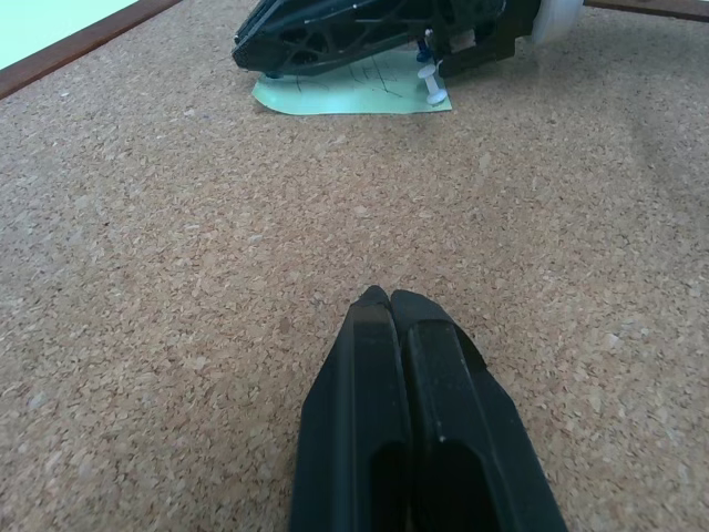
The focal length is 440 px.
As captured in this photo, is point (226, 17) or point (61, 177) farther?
point (226, 17)

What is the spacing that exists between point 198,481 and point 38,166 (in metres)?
0.124

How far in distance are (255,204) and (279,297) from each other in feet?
0.117

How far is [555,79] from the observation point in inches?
6.70

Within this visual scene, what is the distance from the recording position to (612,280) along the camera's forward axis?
0.110 metres

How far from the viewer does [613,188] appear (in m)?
0.130

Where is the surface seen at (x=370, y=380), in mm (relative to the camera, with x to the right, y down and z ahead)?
(3, 18, 69)

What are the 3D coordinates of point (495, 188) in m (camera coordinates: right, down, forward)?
(0.043, -0.024, 0.132)

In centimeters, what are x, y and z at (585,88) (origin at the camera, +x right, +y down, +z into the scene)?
(8.9, -6.9, 16.6)

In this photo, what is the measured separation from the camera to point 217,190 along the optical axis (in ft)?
0.445

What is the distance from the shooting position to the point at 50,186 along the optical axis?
0.139 metres

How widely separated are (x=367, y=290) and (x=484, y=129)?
81 millimetres

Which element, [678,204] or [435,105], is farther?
[435,105]

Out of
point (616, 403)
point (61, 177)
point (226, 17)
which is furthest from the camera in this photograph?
point (226, 17)

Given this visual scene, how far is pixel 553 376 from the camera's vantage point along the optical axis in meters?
0.095

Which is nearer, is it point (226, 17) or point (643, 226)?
point (643, 226)

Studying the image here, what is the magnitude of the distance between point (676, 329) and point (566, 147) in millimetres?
69

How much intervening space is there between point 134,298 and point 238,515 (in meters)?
0.060

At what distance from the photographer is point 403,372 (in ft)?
0.241

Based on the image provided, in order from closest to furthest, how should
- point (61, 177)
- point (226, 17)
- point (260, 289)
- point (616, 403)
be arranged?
point (616, 403) < point (260, 289) < point (61, 177) < point (226, 17)

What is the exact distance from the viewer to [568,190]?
0.131 m

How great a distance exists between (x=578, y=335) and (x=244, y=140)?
119mm

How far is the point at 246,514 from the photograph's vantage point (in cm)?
8.0
